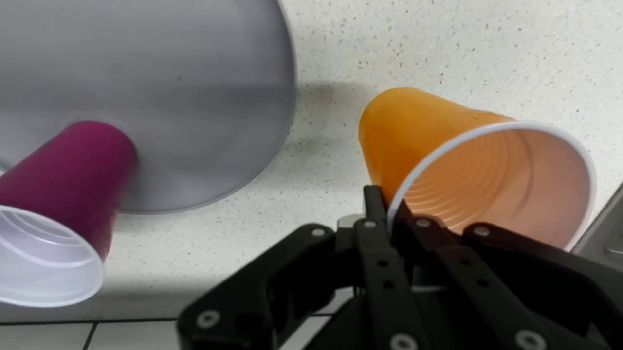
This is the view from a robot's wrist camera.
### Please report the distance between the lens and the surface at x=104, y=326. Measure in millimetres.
It's about 444 millimetres away.

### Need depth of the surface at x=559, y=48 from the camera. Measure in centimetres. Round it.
Approximately 29 centimetres.

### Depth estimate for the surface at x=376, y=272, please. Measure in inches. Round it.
4 inches, roughly.

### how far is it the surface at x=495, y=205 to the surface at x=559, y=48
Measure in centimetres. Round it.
Just about 18 centimetres.

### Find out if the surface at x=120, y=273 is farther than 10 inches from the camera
yes

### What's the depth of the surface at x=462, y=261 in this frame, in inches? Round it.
Estimated at 4 inches.

